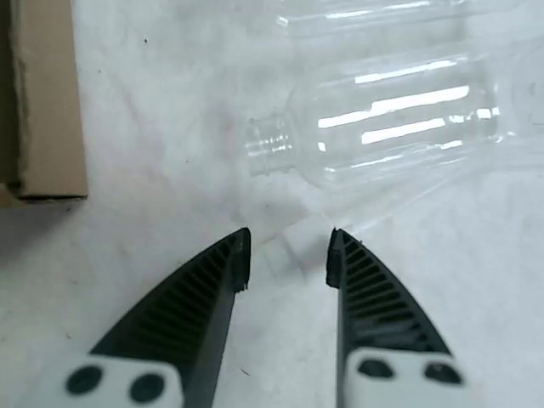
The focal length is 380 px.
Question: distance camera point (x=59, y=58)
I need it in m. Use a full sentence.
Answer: Point (x=59, y=58) lies at roughly 0.122 m from the camera.

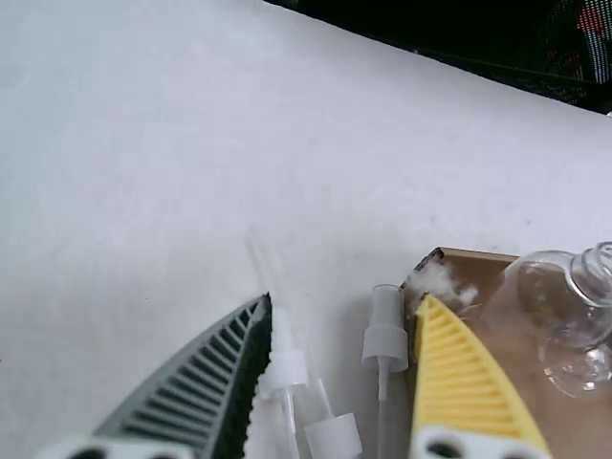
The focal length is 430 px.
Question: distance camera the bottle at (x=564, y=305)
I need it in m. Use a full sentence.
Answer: The bottle at (x=564, y=305) lies at roughly 0.160 m from the camera.

